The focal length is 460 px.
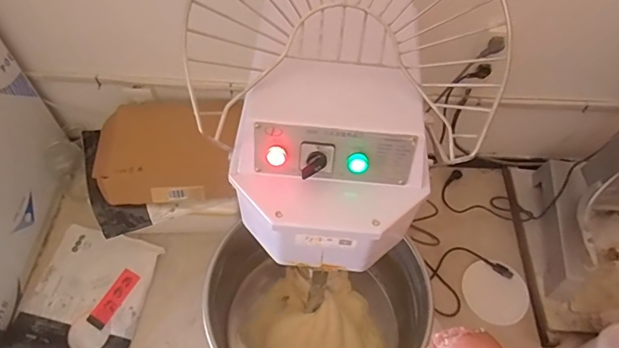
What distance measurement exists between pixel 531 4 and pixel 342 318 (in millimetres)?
839

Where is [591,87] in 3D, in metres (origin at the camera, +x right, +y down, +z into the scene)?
(0.674, -0.207, 1.089)

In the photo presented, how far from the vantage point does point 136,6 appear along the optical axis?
1198mm

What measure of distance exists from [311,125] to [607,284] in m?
0.95

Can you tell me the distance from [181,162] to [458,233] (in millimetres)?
780

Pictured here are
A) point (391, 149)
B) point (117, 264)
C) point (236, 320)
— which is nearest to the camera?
point (391, 149)

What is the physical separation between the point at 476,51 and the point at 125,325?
1.09m

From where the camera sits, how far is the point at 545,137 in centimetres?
125.7

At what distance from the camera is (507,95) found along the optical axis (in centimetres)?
123.1

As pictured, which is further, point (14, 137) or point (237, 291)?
point (14, 137)

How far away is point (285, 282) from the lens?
1.01 m

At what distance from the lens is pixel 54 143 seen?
1270 mm

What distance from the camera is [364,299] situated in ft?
3.33

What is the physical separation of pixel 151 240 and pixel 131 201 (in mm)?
212

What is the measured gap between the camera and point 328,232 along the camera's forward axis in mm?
657

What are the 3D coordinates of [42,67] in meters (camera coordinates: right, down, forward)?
(-0.695, -0.276, 1.178)

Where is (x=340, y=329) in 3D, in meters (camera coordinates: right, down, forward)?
(0.063, 0.316, 0.937)

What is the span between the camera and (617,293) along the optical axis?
1119 mm

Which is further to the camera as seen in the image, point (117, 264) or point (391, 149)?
point (117, 264)

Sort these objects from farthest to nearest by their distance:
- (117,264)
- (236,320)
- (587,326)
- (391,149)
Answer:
(117,264), (587,326), (236,320), (391,149)

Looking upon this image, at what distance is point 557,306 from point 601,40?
25.35 inches

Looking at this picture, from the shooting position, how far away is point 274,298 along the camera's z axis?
3.311ft

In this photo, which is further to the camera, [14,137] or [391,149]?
[14,137]
